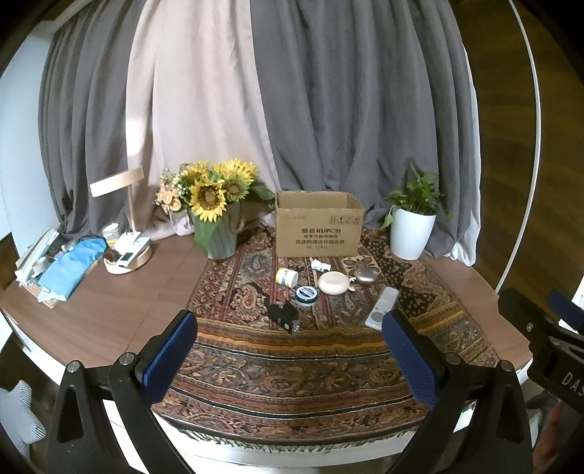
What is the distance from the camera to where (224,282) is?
0.519m

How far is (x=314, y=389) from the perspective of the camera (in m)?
0.287

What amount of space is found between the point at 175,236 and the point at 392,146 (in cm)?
79.9

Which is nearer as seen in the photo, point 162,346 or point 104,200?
point 162,346

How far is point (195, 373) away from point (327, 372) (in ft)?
0.703

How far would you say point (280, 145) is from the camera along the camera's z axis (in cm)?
63.8

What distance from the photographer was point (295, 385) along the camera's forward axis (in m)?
0.295

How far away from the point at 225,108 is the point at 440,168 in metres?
0.661

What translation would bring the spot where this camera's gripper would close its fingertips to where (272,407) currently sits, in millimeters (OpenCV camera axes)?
(-23, 194, 130)

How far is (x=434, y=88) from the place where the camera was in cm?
42.4

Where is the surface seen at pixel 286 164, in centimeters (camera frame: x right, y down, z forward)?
(-0.8, -27.0, 69.6)

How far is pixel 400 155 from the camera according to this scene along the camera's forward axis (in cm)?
58.2

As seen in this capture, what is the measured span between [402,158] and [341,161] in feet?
0.639

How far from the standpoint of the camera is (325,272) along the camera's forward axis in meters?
0.558

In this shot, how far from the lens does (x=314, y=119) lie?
1.864 feet

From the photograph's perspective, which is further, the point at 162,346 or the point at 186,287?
the point at 186,287

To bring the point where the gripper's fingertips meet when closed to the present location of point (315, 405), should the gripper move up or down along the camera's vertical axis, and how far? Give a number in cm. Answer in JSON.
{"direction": "down", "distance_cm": 19.2}

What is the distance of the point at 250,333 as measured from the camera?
0.386 metres

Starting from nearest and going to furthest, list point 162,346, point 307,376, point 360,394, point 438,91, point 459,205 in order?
point 162,346
point 360,394
point 307,376
point 438,91
point 459,205

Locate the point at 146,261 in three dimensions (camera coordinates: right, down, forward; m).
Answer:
(-0.438, 0.044, 0.589)

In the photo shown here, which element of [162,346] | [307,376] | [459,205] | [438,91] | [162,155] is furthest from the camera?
[162,155]

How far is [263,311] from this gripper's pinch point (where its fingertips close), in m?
0.325

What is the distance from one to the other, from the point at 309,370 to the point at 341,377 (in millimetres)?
52

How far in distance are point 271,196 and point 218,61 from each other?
1.508 feet

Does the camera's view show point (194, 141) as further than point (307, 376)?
Yes

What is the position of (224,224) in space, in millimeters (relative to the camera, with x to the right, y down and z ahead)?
(-165, -59, 553)

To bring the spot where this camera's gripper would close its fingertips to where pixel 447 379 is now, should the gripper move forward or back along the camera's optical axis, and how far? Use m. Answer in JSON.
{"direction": "back", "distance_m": 0.078}
